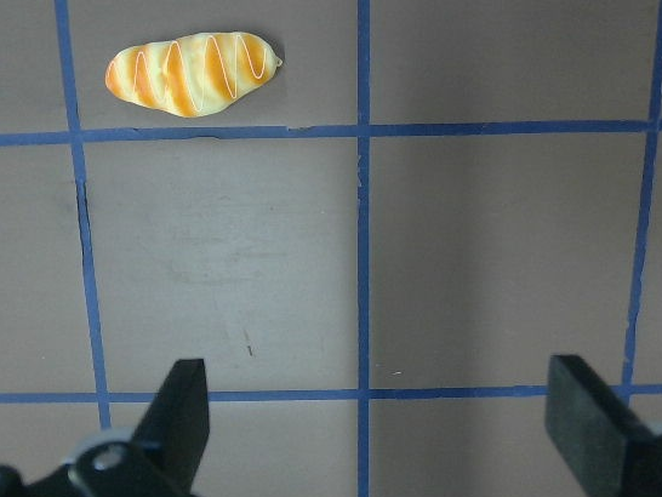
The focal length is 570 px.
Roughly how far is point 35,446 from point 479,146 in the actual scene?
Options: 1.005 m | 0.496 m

0.496 m

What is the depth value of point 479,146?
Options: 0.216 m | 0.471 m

0.471 m

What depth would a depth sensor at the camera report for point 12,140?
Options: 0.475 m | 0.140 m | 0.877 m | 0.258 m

0.475 m

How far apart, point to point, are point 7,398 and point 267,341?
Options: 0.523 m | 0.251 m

0.251 m

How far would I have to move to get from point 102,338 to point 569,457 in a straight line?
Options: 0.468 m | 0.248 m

0.468 m

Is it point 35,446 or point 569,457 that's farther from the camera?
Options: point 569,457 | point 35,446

point 35,446

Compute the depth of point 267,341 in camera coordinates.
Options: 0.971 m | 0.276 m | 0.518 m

0.518 m

